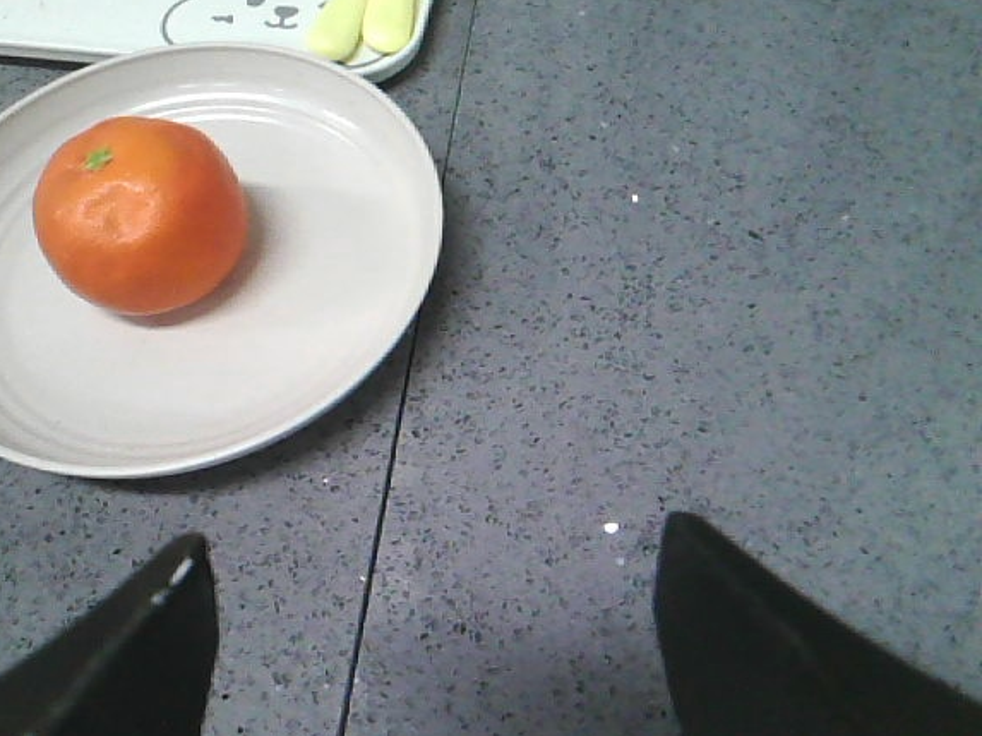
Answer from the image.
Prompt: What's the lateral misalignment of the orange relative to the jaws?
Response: Left: 4 inches

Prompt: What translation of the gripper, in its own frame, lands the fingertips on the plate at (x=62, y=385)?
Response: Left: 5 inches, down: 2 inches, forward: 7 inches

